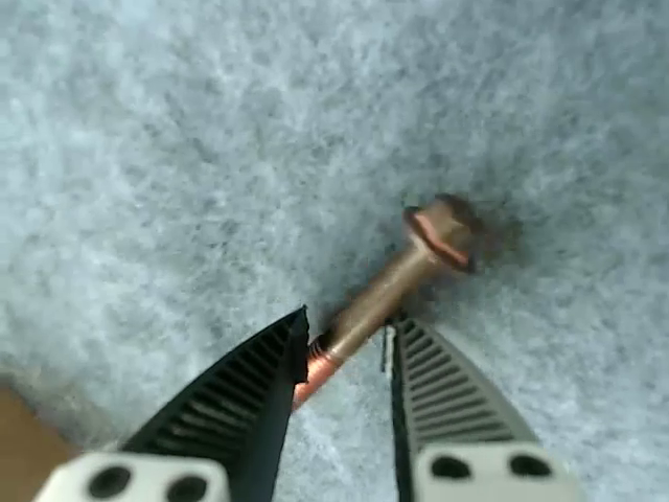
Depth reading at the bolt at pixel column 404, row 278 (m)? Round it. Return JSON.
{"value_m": 0.11}
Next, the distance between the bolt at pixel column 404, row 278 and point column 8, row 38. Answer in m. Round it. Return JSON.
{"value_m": 0.10}
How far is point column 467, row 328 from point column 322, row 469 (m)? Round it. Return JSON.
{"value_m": 0.06}
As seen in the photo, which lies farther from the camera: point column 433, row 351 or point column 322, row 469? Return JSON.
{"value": "point column 322, row 469"}
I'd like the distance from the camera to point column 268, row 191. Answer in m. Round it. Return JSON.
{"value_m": 0.11}
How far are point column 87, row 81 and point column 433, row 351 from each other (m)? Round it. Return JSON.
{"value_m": 0.10}
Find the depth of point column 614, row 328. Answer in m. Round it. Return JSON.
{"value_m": 0.11}
